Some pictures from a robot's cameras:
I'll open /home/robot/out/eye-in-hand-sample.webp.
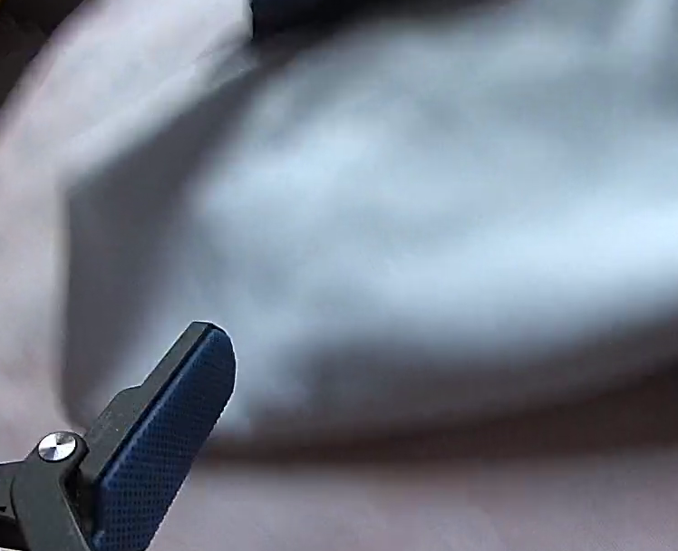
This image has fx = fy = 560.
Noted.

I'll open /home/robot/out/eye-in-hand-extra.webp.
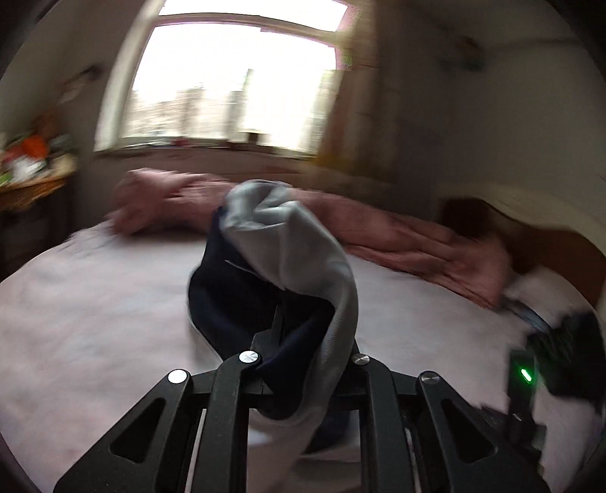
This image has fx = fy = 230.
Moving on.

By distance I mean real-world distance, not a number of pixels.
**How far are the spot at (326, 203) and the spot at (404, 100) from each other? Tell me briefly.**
~40.4 in

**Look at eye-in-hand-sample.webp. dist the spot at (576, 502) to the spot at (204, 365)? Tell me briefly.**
That's roughly 3.0 in.

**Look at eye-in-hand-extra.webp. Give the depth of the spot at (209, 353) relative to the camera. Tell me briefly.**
12.1 in, roughly.

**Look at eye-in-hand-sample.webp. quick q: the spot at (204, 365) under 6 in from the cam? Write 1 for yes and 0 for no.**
1

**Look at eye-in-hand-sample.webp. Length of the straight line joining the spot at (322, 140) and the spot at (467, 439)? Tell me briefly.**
It comes to 3.8 in.

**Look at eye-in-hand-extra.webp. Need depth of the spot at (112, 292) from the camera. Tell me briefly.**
14.7 in.

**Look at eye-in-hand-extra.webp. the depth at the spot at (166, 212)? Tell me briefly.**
I'd estimate 29.7 in.

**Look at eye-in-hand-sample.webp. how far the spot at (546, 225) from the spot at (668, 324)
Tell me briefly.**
I get 1.4 in.

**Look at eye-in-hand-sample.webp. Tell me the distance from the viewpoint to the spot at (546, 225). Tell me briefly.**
It's roughly 4.5 in from the lens.

